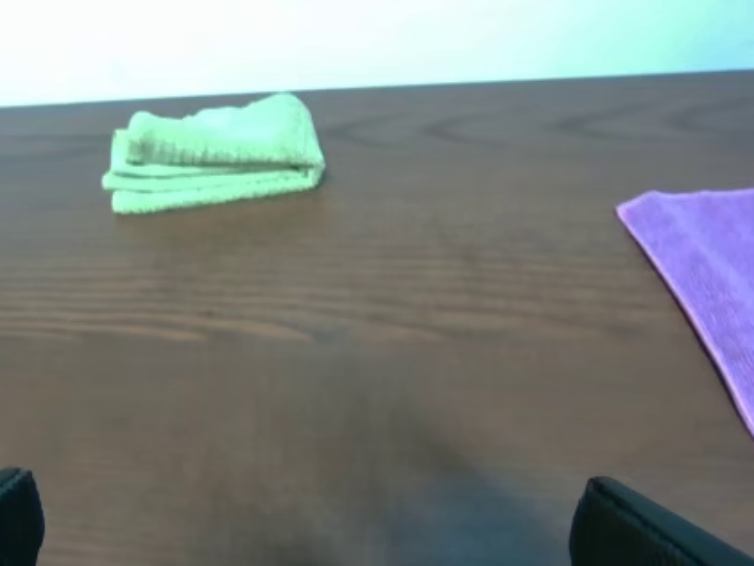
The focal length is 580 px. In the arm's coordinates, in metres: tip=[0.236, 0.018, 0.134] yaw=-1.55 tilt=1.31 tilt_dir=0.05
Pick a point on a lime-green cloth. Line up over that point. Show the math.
Lime-green cloth: at (222, 154)
Where the gripper would land: below the picture
Offset right in the picture ≈ -0.067 m
Offset up in the picture ≈ 0.338 m
Picture right, in the arm's axes = (cos(yaw), sin(yaw)) = (cos(-1.55), sin(-1.55)) = (0.021, -1.000)
Picture up, in the arm's axes = (-sin(yaw), cos(yaw)) = (1.000, 0.021)
Move = offset right · picture right + offset up · picture up = -0.067 · (0.021, -1.000) + 0.338 · (1.000, 0.021) = (0.337, 0.074) m
Target = tip + move = (0.236, 0.018) + (0.337, 0.074) = (0.573, 0.092) m
Length of the move = √(0.337² + 0.074²) = 0.345 m
Lined up to begin with (within 0.02 m)? 0.345 ≥ 0.02, so no
